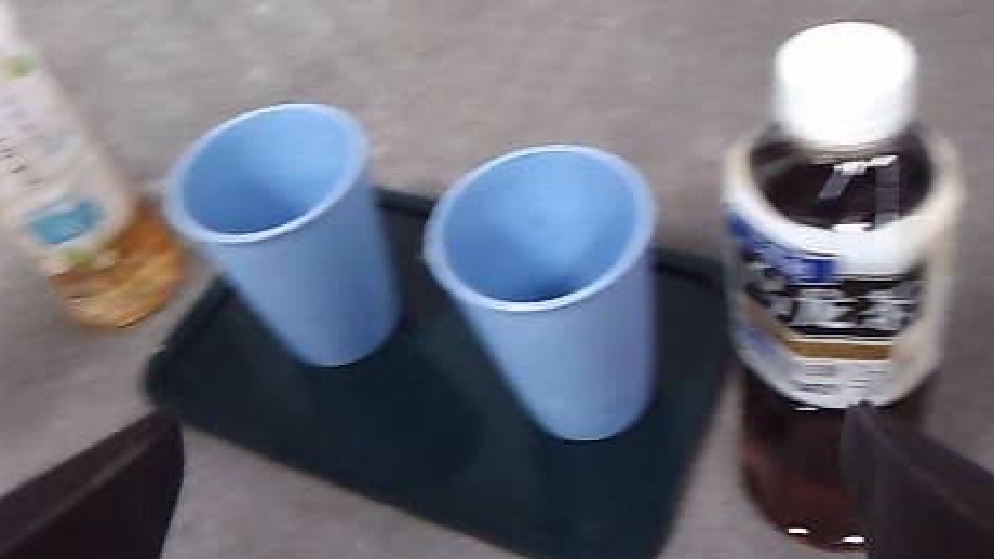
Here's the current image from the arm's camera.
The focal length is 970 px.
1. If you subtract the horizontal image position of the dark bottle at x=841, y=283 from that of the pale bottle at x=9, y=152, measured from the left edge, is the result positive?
no
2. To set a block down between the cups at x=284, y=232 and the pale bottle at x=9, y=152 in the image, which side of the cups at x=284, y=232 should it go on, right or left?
left
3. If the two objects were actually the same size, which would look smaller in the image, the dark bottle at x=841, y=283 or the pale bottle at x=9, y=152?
the pale bottle
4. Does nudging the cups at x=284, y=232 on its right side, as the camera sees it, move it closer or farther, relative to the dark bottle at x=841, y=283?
farther
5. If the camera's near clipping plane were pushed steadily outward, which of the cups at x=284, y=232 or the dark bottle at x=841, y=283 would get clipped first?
the dark bottle
